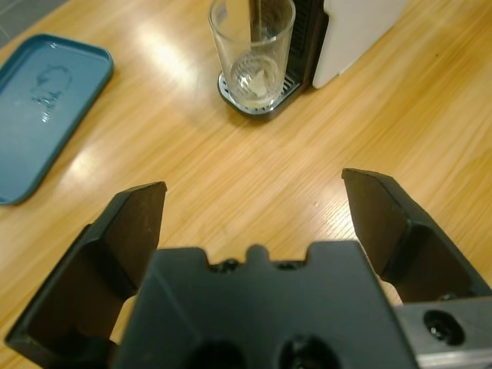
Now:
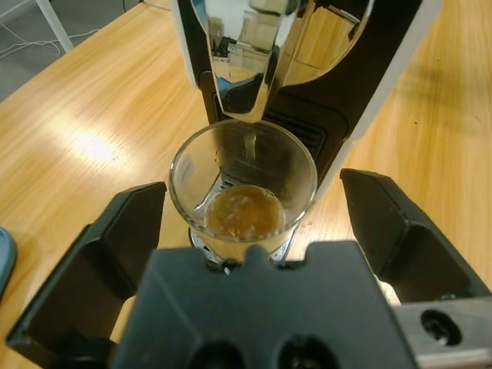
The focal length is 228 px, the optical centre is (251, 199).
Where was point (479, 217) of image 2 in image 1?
[447, 137]
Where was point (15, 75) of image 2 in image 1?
out of view
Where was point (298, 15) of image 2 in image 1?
out of view
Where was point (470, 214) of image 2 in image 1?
[440, 133]
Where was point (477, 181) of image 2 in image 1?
[464, 113]
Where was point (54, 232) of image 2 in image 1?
[137, 63]
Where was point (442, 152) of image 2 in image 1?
[447, 83]
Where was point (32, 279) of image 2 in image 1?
[119, 87]
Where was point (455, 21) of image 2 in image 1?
out of view
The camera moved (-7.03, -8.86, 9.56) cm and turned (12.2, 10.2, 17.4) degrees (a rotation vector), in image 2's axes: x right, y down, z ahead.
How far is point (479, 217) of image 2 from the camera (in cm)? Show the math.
Same point in image 1: (447, 137)
Lens distortion: small
Without the rotation = (447, 137) rotated by (-12.2, -10.2, -17.4) degrees = (363, 150)
Shift in x = 363 − 479 = -116 px
Pixels from centre = 363 − 251 = 112 px
Depth = (focal length × move right − pixels from centre × move ahead) / shift = (228 × (-7.03) − 112 × 9.56) / (-116) = (-1602.84 − 1070.72) / (-116) = -2673.56 / (-116) = 23.0 cm
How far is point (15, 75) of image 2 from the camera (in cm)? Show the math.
Same point in image 1: out of view, so can't triangulate
Depth ≈ 146.1 cm
